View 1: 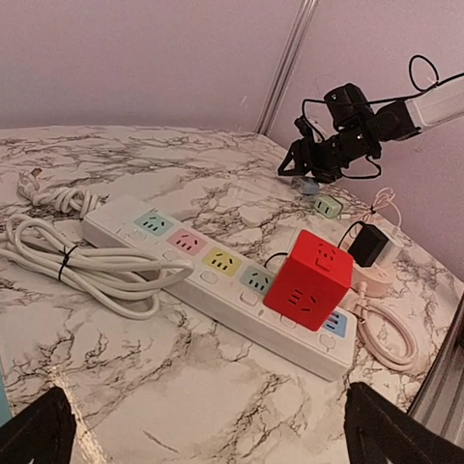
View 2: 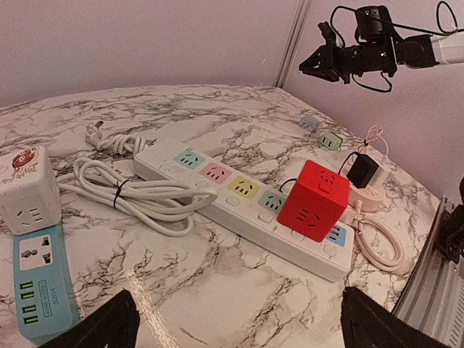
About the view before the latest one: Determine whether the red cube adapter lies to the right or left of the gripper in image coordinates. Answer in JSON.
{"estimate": "right"}
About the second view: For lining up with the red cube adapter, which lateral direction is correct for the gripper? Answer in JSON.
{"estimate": "right"}
